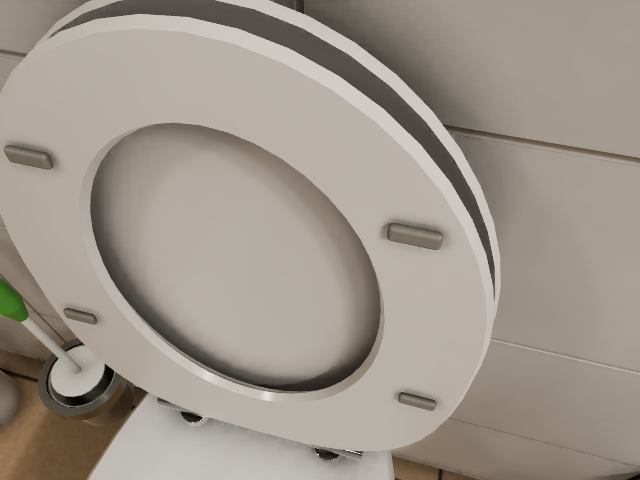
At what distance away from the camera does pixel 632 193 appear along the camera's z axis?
0.324 metres

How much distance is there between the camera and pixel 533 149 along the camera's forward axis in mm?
317

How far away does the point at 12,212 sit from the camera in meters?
0.380

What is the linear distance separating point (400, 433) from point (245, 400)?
15.0 centimetres

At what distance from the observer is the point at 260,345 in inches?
18.86

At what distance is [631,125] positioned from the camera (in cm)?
28.7

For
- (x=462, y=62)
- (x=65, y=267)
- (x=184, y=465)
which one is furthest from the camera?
(x=184, y=465)

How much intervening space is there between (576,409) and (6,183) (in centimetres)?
59.0

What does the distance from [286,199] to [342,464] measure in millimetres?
365

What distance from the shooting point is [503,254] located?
40.4cm

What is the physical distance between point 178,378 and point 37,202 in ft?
0.754

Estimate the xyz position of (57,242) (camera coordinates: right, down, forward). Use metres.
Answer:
(-0.193, 0.002, 0.394)

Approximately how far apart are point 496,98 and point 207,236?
214 millimetres

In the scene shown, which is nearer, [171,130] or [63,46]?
[63,46]

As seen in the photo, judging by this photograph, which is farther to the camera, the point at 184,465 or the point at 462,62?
the point at 184,465

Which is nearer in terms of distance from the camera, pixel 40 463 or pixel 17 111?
pixel 17 111

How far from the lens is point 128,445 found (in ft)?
1.949

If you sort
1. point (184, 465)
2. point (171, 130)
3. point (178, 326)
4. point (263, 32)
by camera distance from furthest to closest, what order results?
point (184, 465), point (178, 326), point (171, 130), point (263, 32)

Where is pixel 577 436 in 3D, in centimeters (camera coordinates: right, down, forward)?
(31.4, 24.0, 65.3)

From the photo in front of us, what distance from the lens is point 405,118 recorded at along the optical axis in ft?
0.892

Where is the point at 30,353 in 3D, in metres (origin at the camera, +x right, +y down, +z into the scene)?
(-0.557, 0.219, 1.029)

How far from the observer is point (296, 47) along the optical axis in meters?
0.261

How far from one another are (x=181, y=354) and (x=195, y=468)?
0.535ft
